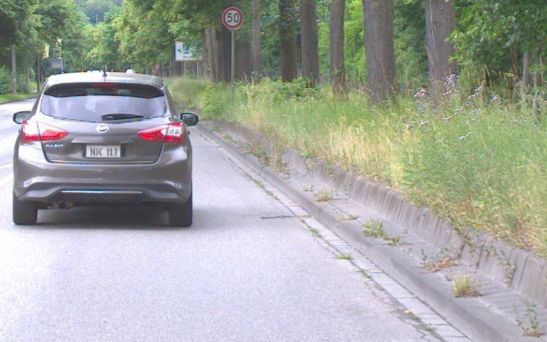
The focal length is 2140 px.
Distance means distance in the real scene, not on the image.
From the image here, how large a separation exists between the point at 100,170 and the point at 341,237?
2.37 meters

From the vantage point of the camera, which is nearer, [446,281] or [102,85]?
[446,281]

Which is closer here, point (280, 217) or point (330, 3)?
point (280, 217)

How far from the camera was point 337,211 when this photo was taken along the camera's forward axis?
73.4 feet

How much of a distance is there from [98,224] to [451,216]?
215 inches

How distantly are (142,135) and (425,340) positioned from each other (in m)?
7.75

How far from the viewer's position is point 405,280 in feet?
53.1

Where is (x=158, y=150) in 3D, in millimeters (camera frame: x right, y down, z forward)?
(-1071, -192, 19916)

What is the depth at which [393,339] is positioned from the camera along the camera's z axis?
12.6 metres

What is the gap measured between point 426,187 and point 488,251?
14.7 ft

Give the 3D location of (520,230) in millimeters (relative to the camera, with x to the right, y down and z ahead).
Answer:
(1604, 381, 14047)

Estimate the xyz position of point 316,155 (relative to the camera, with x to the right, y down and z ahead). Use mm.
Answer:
(624, -219, 31039)

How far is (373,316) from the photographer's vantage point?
13786 millimetres

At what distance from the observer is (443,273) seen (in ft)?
49.8

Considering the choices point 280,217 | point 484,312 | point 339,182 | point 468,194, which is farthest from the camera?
point 339,182

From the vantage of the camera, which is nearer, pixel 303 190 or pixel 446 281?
pixel 446 281

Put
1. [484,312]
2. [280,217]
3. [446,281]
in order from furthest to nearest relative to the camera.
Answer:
1. [280,217]
2. [446,281]
3. [484,312]

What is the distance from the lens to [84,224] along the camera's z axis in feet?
70.4

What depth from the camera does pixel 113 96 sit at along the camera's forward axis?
20.2m

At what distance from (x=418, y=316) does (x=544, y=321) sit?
6.33 feet

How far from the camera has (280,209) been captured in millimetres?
24644

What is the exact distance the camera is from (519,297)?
13.4 m

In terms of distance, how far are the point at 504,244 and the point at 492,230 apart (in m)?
0.41
